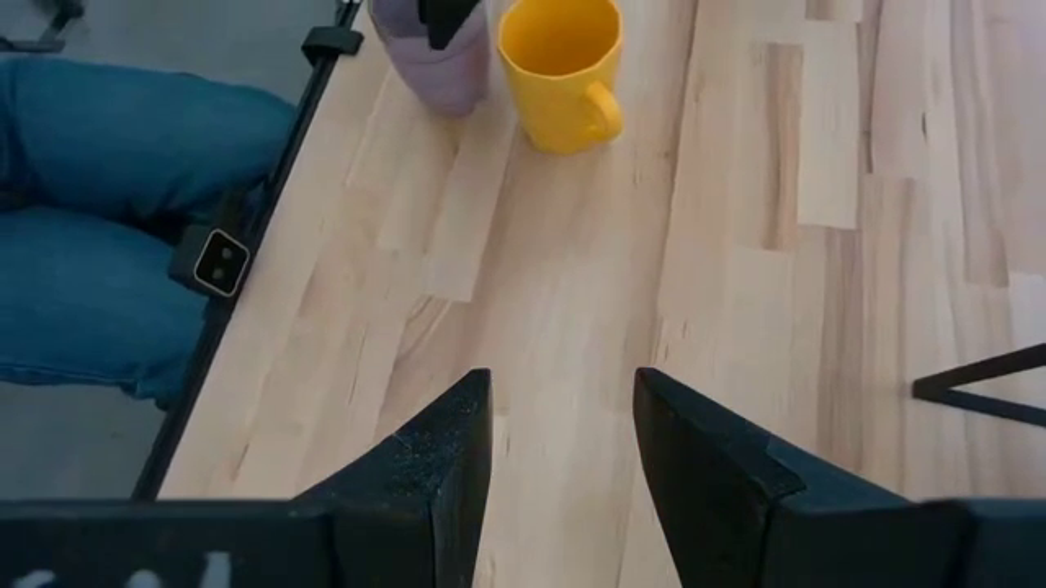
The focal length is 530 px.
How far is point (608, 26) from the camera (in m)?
0.384
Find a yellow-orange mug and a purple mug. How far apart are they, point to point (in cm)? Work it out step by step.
Yellow-orange mug: pixel (561, 33), depth ≈ 41.6 cm
Purple mug: pixel (445, 74), depth ≈ 42.1 cm
Offset across the image ≈ 9.7 cm
Depth offset = 42.1 - 41.6 = 0.5 cm
Distance = √(offset across the image² + depth offset²) = √(9.7² + 0.5²) = 9.7 cm
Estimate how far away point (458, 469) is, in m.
0.070
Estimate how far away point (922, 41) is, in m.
0.440
